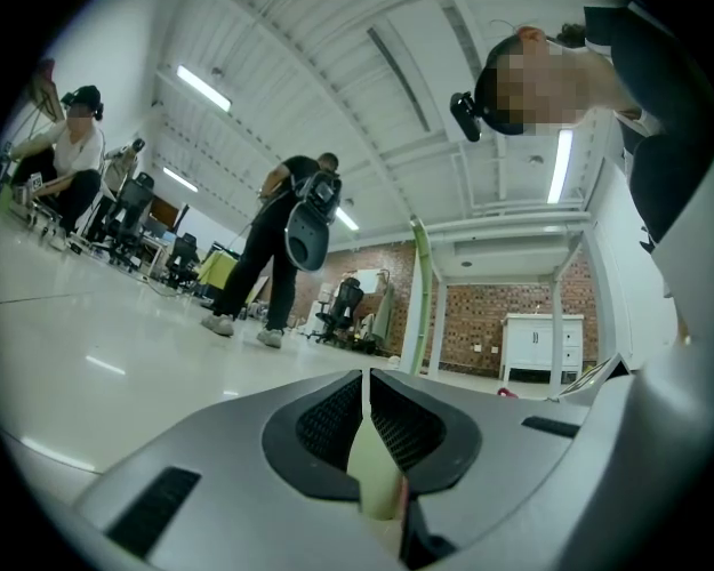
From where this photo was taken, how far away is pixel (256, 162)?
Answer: 117.3in
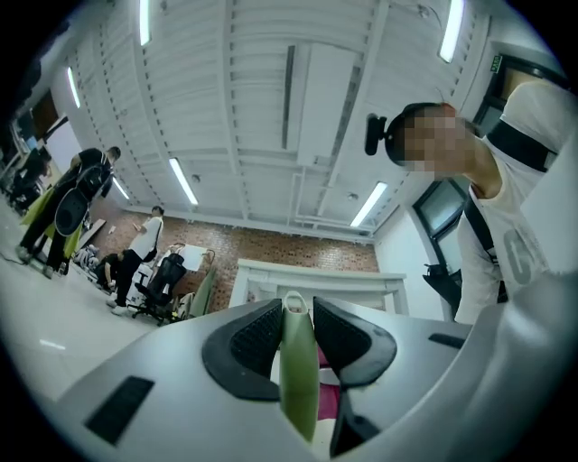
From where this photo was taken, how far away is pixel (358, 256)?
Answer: 126.7in
